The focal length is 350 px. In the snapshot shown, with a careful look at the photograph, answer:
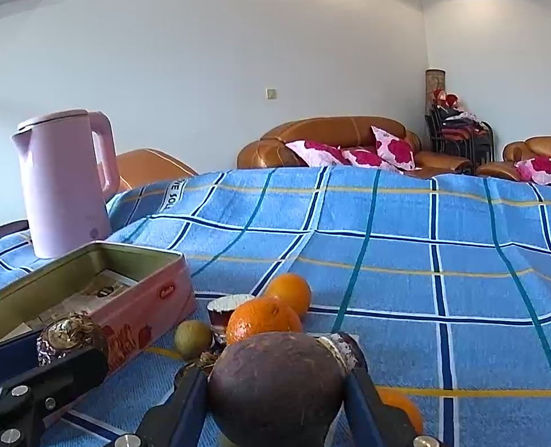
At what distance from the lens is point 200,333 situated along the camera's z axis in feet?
0.710

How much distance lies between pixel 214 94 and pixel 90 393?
2.645 metres

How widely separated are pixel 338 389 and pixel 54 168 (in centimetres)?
49.0

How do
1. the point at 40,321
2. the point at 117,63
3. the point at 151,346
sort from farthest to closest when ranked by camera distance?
the point at 117,63 → the point at 40,321 → the point at 151,346

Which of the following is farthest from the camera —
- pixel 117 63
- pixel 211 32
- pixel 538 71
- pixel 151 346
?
pixel 538 71

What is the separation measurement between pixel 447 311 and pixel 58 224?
1.646 ft

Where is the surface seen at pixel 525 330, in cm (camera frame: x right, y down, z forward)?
(18.3, 6.9, 19.9)

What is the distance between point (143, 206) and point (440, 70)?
453.4 centimetres

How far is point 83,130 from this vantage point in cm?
46.2

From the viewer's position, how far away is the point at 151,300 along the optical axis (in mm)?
238

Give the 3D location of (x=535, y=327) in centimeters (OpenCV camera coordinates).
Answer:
(19.4, 6.7, 19.9)

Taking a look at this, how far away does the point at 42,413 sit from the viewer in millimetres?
92

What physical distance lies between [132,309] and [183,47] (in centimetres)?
260.0

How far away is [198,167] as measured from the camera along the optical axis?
2.584 meters

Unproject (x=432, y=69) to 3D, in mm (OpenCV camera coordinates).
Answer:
(2030, -2121, 3983)

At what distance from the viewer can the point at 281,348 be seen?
0.356 feet

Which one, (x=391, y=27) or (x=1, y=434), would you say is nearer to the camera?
(x=1, y=434)

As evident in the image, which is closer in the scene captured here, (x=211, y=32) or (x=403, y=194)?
(x=403, y=194)

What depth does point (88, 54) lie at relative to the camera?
195.2 cm

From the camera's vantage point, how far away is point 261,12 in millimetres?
2624

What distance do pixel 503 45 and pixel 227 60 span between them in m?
3.204

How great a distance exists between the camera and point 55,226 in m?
0.446

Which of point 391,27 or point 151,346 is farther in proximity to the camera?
point 391,27
